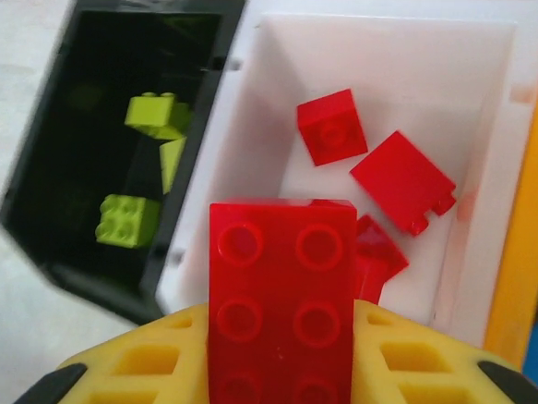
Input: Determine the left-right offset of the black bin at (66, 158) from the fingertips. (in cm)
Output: 13.1 cm left.
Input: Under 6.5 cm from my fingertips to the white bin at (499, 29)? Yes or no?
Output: No.
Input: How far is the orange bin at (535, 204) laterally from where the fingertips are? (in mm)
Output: 79 mm right.
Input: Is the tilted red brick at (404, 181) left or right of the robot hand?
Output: Right.
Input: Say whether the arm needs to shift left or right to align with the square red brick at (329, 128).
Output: Right.
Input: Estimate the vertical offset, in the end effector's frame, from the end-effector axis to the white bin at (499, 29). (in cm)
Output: 6.6 cm up.
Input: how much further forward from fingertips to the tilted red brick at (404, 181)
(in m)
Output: 0.086 m.
